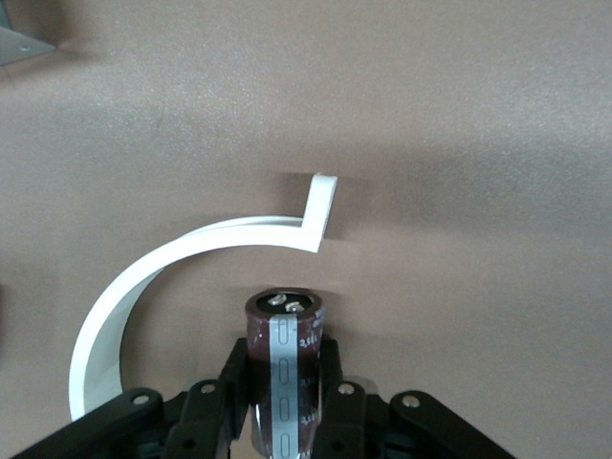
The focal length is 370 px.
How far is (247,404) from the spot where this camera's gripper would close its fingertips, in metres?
0.02

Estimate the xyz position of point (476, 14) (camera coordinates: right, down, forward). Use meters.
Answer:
(0.057, -0.075, 0.126)

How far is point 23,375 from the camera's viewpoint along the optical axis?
0.586 feet

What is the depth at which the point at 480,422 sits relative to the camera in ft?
0.54

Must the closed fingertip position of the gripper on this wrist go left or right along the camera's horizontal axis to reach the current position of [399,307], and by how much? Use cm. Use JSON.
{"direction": "right", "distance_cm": 4.8}

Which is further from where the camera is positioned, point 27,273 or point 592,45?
point 27,273

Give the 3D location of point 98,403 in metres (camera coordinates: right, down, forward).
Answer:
(-0.091, 0.073, 0.158)

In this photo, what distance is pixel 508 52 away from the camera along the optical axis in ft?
0.42

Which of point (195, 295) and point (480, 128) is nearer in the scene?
point (480, 128)

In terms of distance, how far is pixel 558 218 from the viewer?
0.14 metres

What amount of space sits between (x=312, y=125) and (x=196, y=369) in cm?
11.9

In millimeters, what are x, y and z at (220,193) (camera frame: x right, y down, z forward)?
(-35, -16, 148)

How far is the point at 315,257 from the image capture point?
0.497 feet

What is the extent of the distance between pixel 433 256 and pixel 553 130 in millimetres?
62

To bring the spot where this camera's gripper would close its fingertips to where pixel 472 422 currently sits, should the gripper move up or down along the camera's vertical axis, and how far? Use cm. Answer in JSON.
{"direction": "down", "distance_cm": 2.2}

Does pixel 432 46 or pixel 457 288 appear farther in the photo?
pixel 457 288

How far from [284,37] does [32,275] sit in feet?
0.49

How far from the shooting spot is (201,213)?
0.496ft

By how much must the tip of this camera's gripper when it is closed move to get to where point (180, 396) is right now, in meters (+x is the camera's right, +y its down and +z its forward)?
(-0.033, -0.008, -0.041)

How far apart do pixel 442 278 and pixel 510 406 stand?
6.8 cm

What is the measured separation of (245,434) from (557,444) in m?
0.14

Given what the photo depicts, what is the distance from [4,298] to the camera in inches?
6.66

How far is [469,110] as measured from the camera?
0.13 metres

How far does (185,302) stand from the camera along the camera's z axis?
6.34 inches

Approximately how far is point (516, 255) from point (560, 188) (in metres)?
0.03
